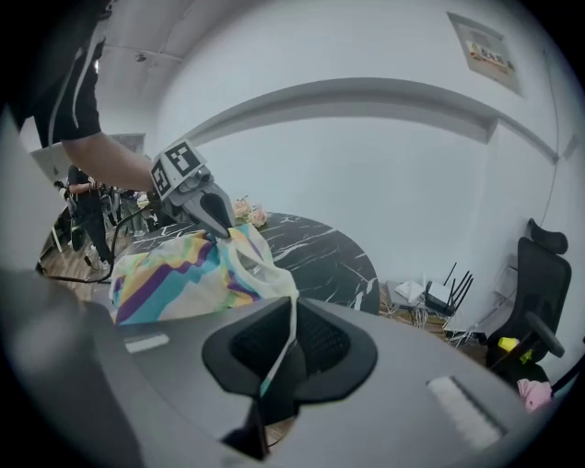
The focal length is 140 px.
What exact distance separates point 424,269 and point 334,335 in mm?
1048

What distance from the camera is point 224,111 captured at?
880mm

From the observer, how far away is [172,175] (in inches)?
6.71

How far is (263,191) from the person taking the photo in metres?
1.087

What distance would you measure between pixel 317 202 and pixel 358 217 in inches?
11.34

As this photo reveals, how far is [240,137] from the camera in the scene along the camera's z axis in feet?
3.418

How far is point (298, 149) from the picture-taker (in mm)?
851

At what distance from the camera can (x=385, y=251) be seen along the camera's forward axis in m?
0.785

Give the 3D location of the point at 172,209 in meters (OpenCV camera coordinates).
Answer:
(-0.228, -0.045, 0.217)

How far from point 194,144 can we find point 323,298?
86.59 inches

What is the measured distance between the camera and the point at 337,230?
55.3 cm

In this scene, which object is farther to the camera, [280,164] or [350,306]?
[280,164]

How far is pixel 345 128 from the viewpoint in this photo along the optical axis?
26.38 inches

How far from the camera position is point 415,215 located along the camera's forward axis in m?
0.637

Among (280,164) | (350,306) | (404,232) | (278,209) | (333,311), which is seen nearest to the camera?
(333,311)

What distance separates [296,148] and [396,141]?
2.052 ft

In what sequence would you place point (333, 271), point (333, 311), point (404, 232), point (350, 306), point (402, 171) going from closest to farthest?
point (333, 311) < point (350, 306) < point (333, 271) < point (402, 171) < point (404, 232)

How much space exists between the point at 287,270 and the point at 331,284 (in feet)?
0.328

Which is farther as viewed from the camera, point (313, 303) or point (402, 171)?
point (402, 171)

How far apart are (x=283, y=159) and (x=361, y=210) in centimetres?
64.2

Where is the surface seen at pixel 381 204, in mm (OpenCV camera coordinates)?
(524, -169, 719)

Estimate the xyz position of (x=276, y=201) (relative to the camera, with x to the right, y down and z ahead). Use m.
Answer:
(-0.122, -0.254, 1.059)

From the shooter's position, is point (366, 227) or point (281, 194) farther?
point (281, 194)
